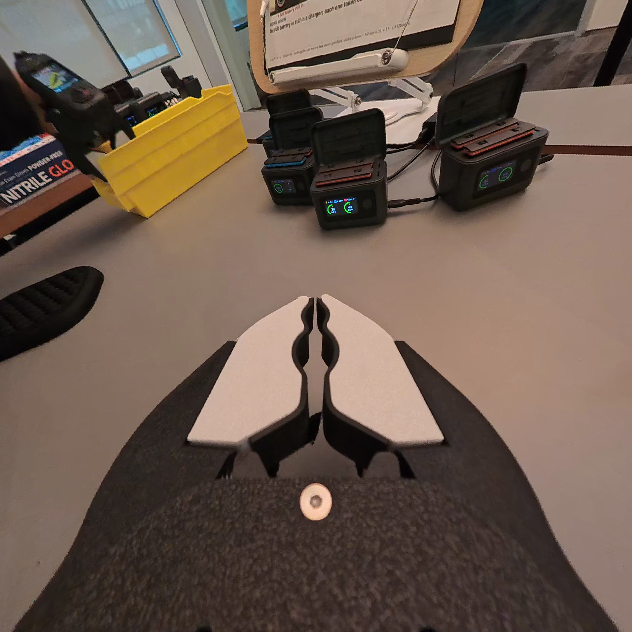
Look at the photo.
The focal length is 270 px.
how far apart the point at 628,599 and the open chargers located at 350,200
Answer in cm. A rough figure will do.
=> About 29 cm apart.
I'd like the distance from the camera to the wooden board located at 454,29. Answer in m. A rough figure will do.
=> The wooden board located at 454,29 sits about 0.26 m away.
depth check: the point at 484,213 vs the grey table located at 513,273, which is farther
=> The point at 484,213 is farther.
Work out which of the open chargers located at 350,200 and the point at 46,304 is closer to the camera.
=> The open chargers located at 350,200 sits closer.
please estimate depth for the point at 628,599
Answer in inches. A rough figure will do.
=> 4 in from the camera.
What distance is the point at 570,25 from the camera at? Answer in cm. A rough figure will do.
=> About 255 cm from the camera.
